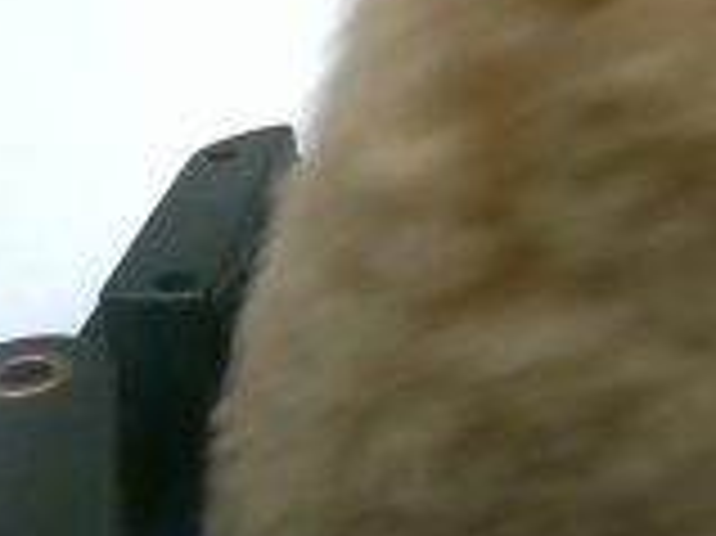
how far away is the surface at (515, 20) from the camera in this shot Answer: 0.064 metres
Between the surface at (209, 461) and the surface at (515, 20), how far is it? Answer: 0.046 metres
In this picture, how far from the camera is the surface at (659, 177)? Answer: 0.062 metres
